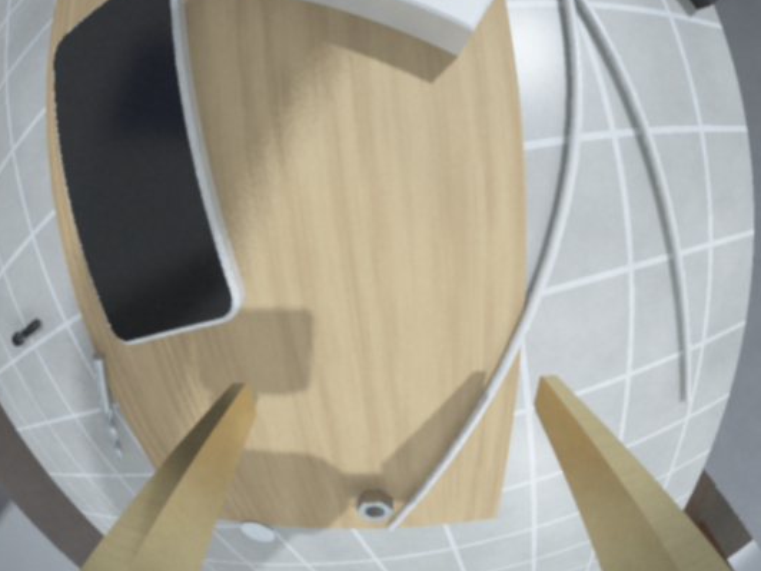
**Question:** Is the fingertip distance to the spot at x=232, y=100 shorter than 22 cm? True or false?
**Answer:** True.

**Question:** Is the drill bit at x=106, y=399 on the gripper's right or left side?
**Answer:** Left.

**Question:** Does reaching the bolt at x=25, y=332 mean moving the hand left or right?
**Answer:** Left.

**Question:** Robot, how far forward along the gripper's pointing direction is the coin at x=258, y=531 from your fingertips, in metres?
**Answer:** 0.03 m.

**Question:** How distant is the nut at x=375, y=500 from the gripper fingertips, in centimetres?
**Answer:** 9 cm.

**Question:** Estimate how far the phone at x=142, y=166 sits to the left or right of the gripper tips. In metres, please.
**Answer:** Left: 0.09 m.

